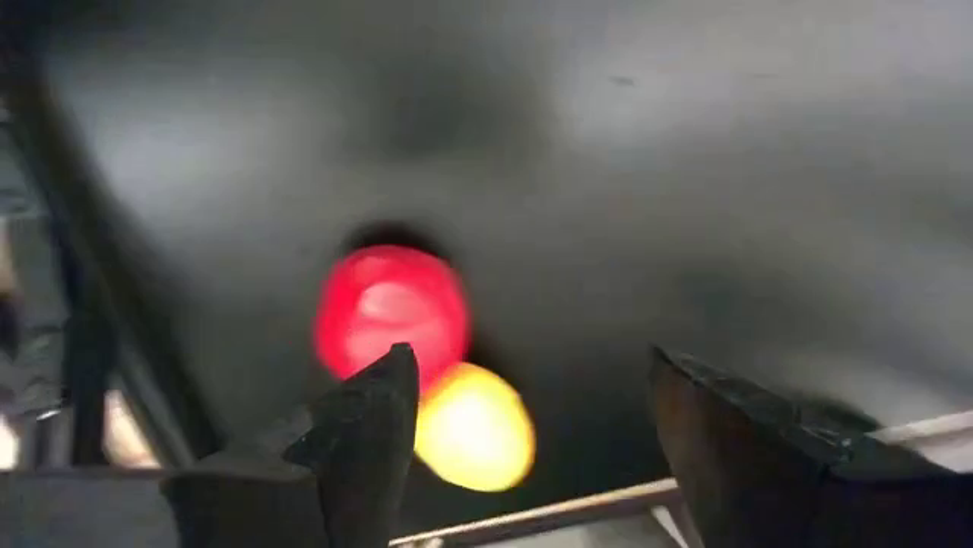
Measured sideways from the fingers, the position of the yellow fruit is 2 centimeters left.
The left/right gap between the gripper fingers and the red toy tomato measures 5 centimeters left.
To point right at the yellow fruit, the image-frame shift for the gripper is down.
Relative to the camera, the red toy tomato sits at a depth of 20 centimeters.
